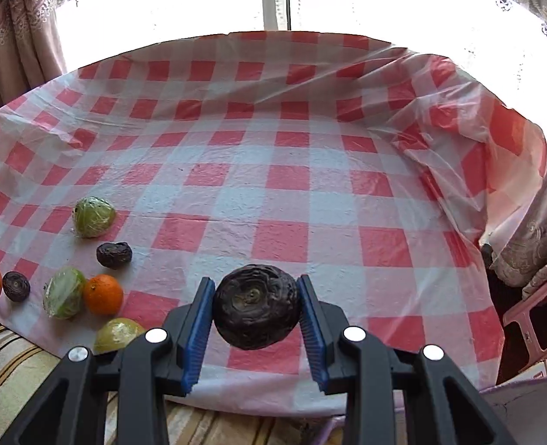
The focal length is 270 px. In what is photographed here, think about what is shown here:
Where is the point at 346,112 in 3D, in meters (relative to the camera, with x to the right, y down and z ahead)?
(0.146, -0.214, 0.483)

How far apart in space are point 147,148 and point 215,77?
0.23 metres

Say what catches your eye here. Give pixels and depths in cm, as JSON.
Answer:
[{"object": "dark wrinkled fruit", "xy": [256, 312], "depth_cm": 10.0}]

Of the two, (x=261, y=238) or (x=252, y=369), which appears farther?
(x=261, y=238)

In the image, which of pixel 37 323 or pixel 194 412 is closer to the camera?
pixel 194 412

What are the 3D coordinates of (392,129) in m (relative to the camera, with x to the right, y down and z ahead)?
(0.212, -0.162, 0.424)

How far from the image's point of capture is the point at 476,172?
0.25 m

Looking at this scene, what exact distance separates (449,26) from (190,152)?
716 mm

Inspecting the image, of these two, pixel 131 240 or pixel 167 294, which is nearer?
pixel 167 294

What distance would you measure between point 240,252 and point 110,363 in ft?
0.69

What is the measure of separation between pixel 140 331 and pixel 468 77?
465 mm

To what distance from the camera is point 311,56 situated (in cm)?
49.9

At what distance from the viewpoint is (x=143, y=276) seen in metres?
0.25

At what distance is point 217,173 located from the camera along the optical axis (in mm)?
372

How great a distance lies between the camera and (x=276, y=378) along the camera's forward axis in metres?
0.18

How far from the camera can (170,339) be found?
7.6cm

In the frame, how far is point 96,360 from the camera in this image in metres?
0.06

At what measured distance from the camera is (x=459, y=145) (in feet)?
0.90
